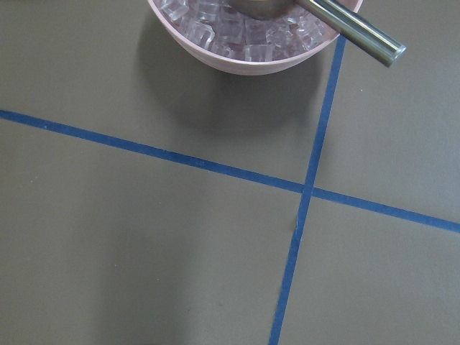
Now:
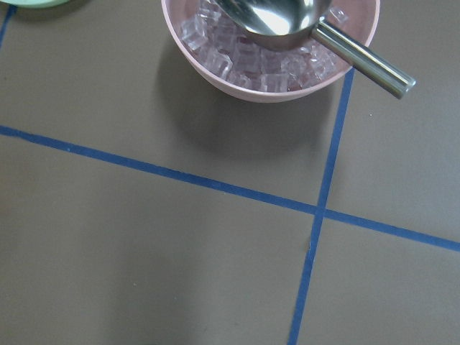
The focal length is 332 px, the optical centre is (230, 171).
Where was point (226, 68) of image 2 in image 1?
[209, 39]
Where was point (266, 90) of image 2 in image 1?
[250, 60]
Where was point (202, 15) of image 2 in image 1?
out of view
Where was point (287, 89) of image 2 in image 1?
[273, 60]
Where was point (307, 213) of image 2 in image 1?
[294, 192]
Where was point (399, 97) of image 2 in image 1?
[388, 65]
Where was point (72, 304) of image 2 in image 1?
[51, 286]
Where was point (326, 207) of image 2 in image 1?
[314, 185]
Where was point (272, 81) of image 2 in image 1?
[256, 52]
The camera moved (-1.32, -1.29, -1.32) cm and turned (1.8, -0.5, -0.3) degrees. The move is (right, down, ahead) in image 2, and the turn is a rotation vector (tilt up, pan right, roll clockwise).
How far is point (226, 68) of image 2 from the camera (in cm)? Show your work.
Same point in image 1: (209, 39)
Lens distortion: small
Without the rotation = (209, 39) rotated by (-1.8, 0.5, 0.3) degrees = (213, 51)
Parallax in y = 51 − 68 = -17 px
Pixels from centre = 51 − 171 = -120 px
Depth = (focal length × move down − pixels from centre × move ahead) ÷ parallax = (332 × (-1.29) − (-120) × (-1.32)) ÷ (-17) = (-428.28 − 158.4) ÷ (-17) = -586.68 ÷ (-17) = 34.5 cm
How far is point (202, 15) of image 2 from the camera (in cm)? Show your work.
Same point in image 1: out of view, so can't triangulate
Depth by eye ≈ 34.6 cm
